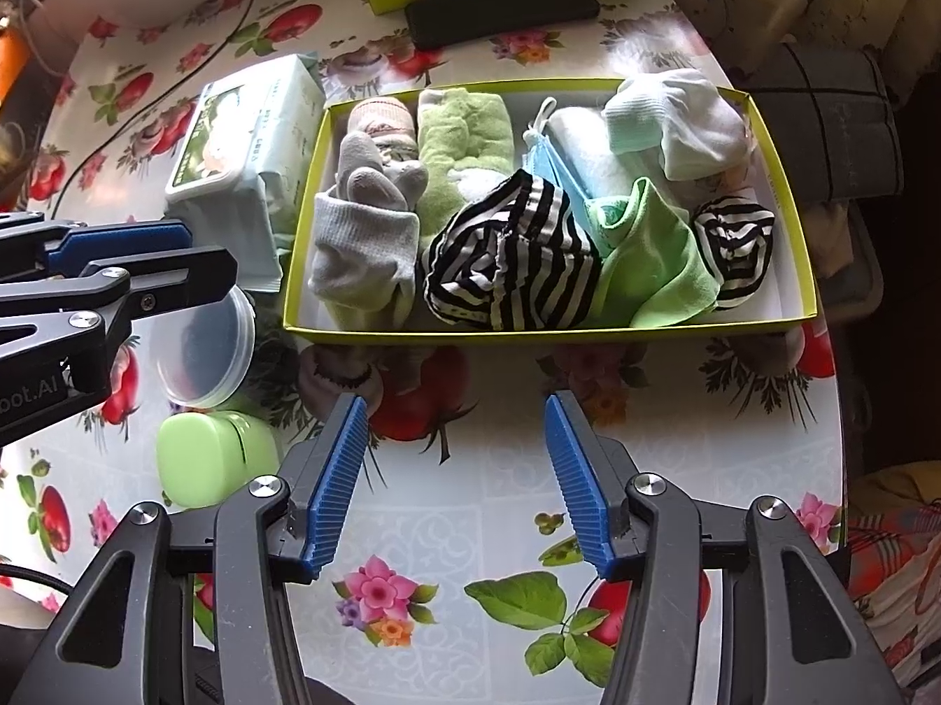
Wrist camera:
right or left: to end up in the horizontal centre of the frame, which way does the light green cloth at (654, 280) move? left
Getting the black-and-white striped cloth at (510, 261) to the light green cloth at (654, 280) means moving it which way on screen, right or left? right
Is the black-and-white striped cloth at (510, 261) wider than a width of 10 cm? no
